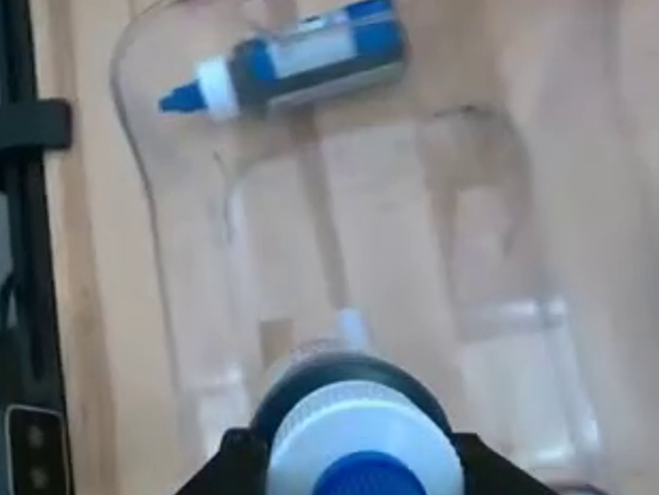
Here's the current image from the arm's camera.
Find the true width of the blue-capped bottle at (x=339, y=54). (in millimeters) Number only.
31
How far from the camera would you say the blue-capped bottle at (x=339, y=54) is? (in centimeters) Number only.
30.8
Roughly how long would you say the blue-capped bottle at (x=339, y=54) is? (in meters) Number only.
0.117
